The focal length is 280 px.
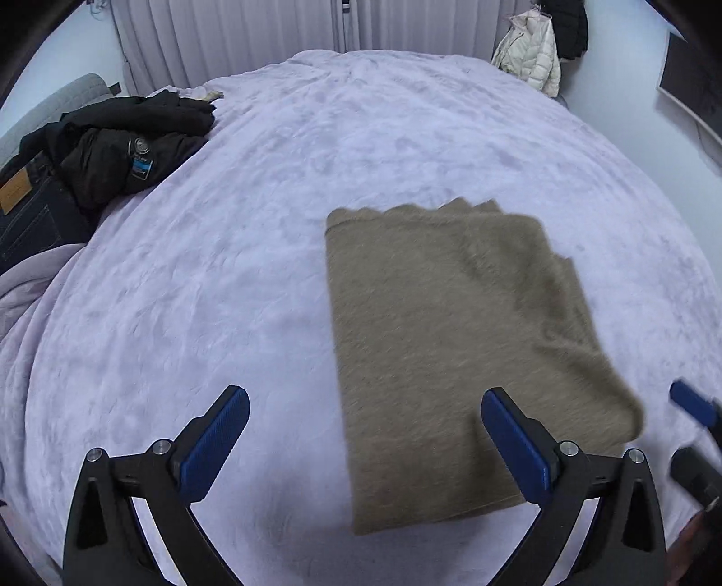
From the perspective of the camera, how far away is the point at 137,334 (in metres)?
0.229

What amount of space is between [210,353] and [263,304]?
0.217ft

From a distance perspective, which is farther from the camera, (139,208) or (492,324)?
(139,208)

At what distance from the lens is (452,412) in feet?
0.541

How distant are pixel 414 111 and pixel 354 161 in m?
0.232

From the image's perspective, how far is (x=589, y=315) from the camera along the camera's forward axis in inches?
7.93

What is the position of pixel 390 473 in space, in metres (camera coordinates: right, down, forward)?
(0.017, 0.104, 0.150)

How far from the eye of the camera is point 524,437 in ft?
0.239

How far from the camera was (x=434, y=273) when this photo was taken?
22.1 centimetres

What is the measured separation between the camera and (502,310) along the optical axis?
203 millimetres

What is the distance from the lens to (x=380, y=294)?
21.5 cm

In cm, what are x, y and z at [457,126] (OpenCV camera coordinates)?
(16.4, -31.5, 38.9)

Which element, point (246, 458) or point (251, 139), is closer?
point (246, 458)

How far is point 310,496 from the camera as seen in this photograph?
0.154 m

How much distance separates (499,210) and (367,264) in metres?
0.173

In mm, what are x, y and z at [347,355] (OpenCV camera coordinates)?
(-11, 34, 195)

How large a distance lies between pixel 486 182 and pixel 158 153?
1.823 ft

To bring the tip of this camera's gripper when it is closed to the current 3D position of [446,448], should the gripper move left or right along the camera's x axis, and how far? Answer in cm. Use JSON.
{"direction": "right", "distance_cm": 5.2}

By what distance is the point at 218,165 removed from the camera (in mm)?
376

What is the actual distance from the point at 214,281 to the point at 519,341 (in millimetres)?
285

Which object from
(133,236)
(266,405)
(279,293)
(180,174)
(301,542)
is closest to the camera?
(301,542)

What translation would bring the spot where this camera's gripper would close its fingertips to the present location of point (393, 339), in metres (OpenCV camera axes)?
(0.021, -0.012, 0.064)

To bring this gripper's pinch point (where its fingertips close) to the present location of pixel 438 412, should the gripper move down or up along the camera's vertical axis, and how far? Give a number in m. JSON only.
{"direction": "down", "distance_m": 0.033}

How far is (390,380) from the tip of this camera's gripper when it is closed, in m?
0.054

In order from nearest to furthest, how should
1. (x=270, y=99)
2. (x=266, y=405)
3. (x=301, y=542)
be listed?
(x=301, y=542) < (x=266, y=405) < (x=270, y=99)

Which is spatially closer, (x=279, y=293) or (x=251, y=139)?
(x=279, y=293)

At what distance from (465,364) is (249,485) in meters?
0.177
